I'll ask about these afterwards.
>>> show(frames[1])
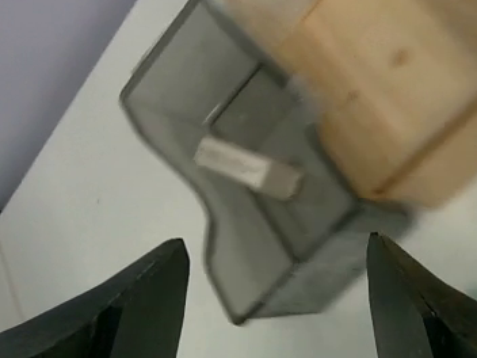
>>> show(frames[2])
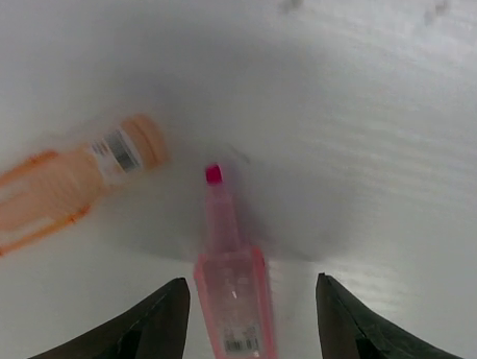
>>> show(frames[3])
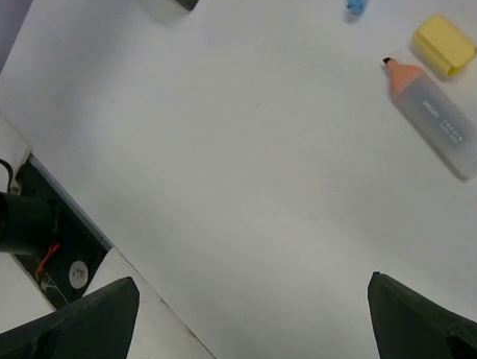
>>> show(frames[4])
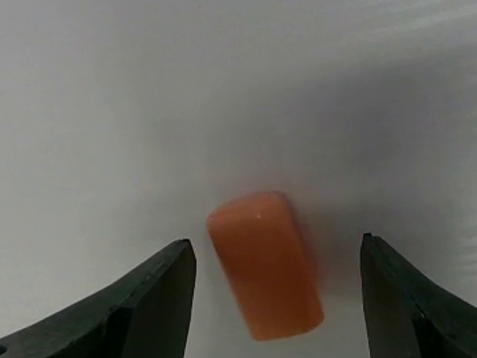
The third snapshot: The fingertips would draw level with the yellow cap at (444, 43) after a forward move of 18 cm.
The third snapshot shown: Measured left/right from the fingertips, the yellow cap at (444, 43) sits 12 cm to the right.
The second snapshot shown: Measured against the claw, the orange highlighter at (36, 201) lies left.
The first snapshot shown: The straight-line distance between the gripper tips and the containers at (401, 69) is 16 cm.
